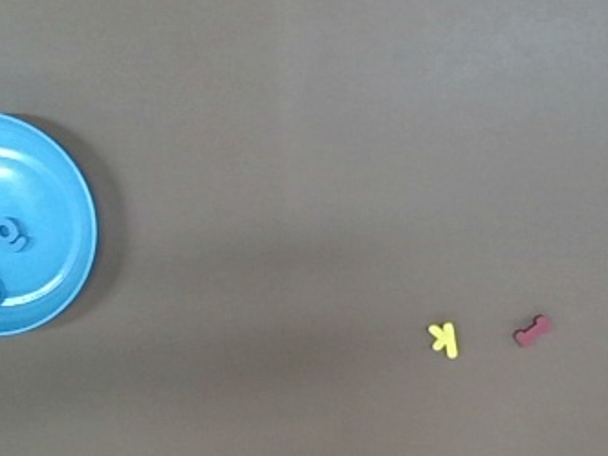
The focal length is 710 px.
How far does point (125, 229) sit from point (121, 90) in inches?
4.88

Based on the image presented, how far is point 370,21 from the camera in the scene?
0.61 m

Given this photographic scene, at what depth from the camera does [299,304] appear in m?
0.66

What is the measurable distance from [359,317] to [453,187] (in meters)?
0.15

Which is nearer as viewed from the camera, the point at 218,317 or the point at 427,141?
the point at 427,141

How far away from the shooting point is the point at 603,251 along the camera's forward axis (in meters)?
0.61

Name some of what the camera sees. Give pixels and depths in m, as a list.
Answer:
- blue plate [41, 187]: 0.661 m

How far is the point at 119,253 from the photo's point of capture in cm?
67.0

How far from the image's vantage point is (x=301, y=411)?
0.67 meters

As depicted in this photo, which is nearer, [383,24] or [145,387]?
[383,24]

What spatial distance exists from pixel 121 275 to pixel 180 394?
0.408ft

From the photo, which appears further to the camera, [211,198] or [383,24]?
[211,198]

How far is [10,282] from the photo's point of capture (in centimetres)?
67.6

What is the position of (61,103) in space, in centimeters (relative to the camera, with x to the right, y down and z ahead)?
(-21.2, -11.0, 65.6)

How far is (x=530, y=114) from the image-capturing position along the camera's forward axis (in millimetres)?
605

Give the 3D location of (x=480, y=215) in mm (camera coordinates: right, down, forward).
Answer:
(159, -11, 624)

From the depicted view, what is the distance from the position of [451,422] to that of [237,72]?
375 mm

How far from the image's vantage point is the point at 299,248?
2.128 ft
